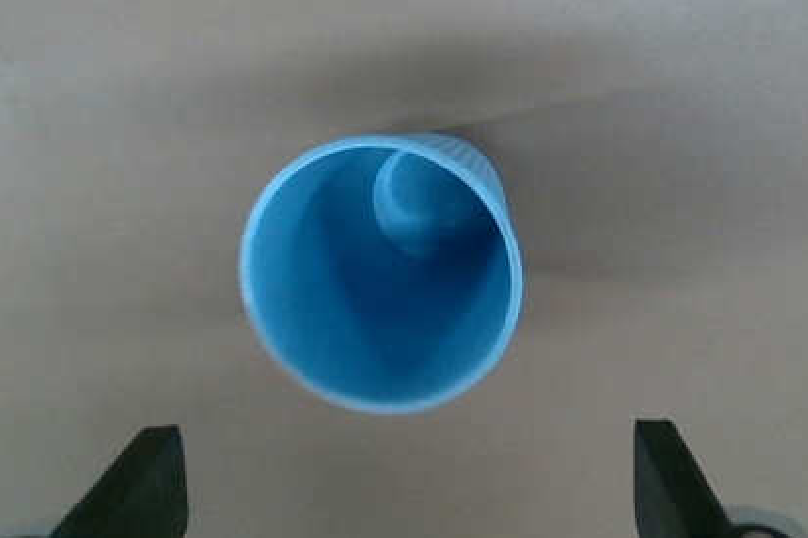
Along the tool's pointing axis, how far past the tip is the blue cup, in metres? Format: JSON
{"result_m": 0.150}
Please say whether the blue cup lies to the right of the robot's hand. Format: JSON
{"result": false}
